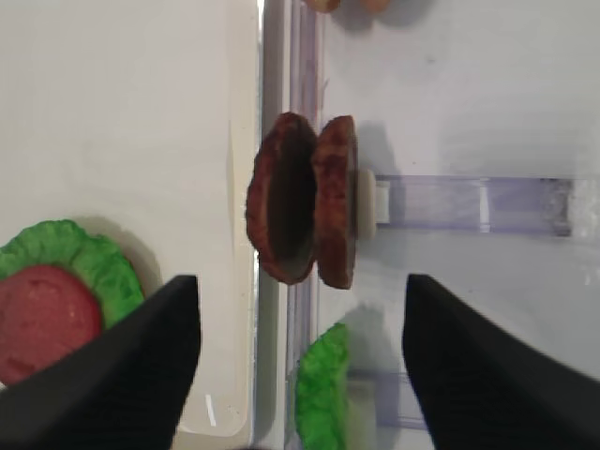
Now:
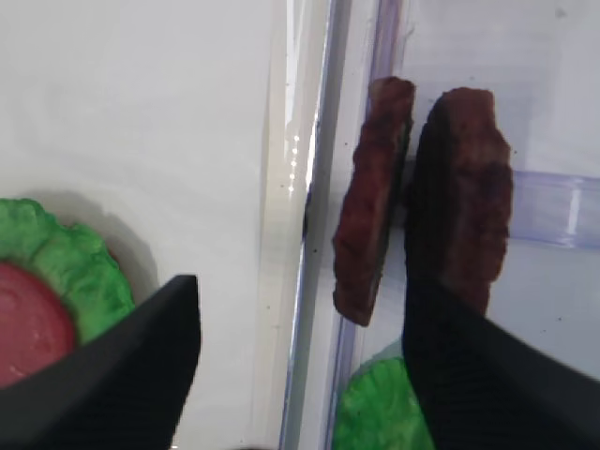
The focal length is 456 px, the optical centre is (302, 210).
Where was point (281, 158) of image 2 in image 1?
[243, 180]
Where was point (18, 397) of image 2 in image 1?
on the gripper
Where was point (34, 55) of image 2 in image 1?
[73, 124]
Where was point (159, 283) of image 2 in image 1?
[162, 281]
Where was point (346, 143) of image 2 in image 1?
hidden
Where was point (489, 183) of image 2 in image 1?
[329, 167]
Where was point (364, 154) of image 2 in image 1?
[259, 158]
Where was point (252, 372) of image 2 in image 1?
[233, 346]
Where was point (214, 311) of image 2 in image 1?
[201, 299]
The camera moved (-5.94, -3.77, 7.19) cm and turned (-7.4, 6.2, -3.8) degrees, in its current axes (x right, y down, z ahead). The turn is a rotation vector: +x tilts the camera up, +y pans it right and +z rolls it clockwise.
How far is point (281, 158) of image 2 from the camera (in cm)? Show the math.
In image 1: (243, 180)
Lens distortion: small
With the camera's turn undone = (243, 180) rotated by (7.4, -6.2, 3.8) degrees = (195, 113)
Parallax in x = 195 - 281 = -86 px
Pixels from centre = 195 - 302 = -107 px
Depth = (focal length · move right - pixels from centre · move ahead) / parallax = (456 · (-5.94) - (-107) · 7.19) / (-86) = (-2708.64 - (-769.33)) / (-86) = -1939.31 / (-86) = 22.6 cm
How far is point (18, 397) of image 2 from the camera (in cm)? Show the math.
In image 1: it moves with the camera, so can't triangulate
Depth ≈ 6.5 cm
